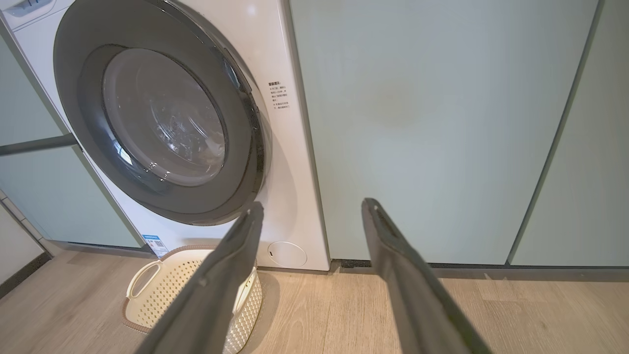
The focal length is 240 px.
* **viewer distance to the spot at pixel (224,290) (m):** 0.071
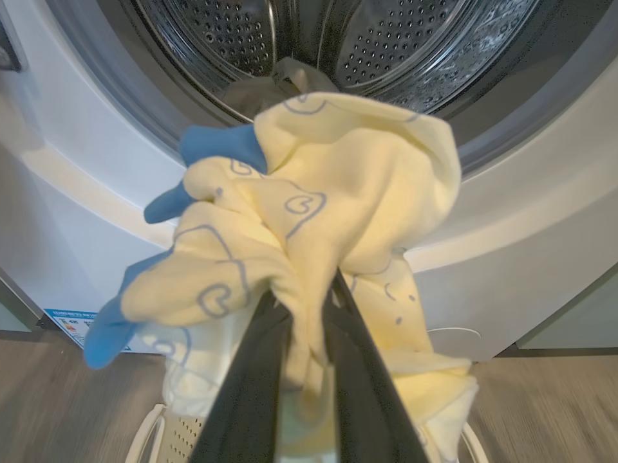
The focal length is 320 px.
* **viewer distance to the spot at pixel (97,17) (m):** 0.157
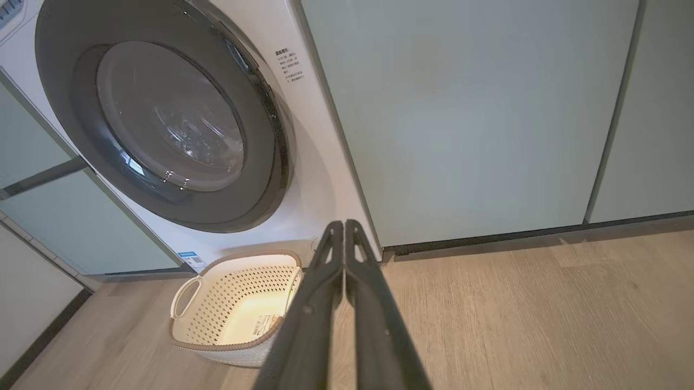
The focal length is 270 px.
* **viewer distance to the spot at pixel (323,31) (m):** 0.353
